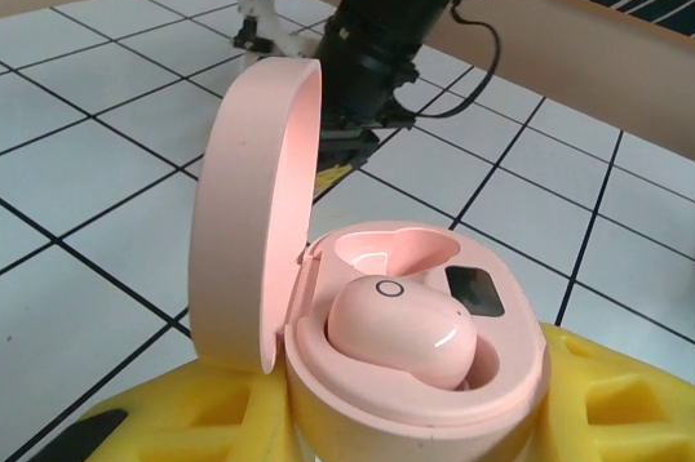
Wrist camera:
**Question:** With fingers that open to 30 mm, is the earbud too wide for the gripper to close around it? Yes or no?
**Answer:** no

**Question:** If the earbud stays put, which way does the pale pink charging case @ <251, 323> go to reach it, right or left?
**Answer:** right

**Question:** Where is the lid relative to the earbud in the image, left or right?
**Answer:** left

